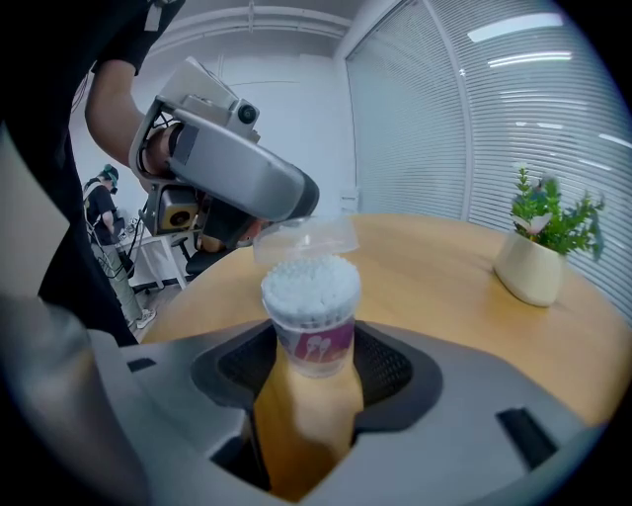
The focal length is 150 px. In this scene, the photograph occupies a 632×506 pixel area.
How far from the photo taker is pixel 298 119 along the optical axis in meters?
1.35

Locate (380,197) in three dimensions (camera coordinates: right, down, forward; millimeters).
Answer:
(569, -470, 1227)

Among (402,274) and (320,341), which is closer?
(320,341)

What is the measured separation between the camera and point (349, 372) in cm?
9.0

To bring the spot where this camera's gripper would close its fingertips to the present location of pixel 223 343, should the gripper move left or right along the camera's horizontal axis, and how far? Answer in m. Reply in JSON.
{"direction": "left", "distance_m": 0.036}

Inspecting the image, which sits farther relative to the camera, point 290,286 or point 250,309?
point 250,309

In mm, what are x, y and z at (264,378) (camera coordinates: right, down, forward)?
(-33, 81, 74)

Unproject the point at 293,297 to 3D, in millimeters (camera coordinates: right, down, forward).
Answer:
(-10, 21, 64)

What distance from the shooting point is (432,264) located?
216 mm

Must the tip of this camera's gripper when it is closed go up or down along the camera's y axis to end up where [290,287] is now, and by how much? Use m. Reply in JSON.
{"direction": "up", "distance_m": 0.036}

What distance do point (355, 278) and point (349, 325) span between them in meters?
0.03

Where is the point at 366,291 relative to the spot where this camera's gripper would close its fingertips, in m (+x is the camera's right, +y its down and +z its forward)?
(0.068, -0.002, 0.068)

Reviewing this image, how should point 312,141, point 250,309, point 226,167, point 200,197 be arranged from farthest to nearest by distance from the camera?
point 312,141 → point 250,309 → point 200,197 → point 226,167

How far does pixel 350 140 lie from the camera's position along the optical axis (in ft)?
4.60

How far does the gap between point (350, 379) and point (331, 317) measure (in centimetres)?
6.9

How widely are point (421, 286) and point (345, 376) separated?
15.2 centimetres

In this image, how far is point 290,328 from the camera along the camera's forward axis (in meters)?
0.06

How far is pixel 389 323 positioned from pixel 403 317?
0.69 inches

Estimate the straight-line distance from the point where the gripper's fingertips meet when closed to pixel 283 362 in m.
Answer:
0.04

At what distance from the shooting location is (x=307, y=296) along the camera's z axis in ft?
0.21

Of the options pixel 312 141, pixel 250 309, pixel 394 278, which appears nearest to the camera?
pixel 250 309

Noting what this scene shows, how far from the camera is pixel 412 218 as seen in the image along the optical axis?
53.0 cm

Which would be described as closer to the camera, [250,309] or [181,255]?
[250,309]

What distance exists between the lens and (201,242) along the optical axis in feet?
4.00

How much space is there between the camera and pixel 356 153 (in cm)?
138.9

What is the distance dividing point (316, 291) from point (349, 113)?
1.97 m

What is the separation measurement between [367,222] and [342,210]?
4.701ft
